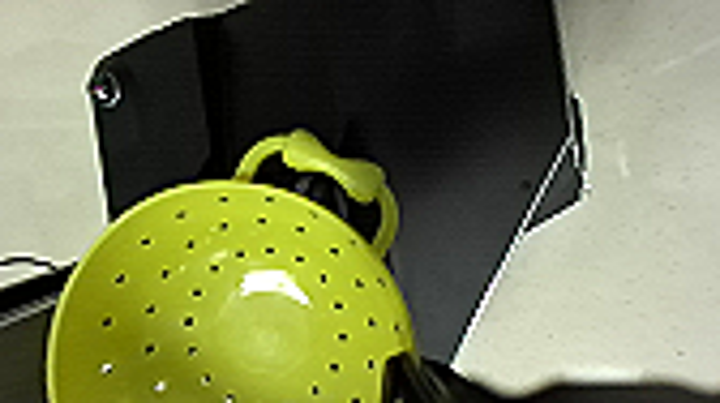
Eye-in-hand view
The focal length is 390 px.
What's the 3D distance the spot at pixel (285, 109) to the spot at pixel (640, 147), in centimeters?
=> 54 cm.
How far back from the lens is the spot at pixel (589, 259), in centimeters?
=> 65 cm.
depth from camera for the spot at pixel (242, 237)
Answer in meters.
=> 0.15 m.
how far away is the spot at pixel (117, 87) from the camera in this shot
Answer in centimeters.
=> 57 cm.
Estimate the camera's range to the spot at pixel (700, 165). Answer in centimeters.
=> 57 cm.
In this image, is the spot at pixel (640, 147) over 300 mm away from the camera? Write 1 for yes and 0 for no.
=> 1
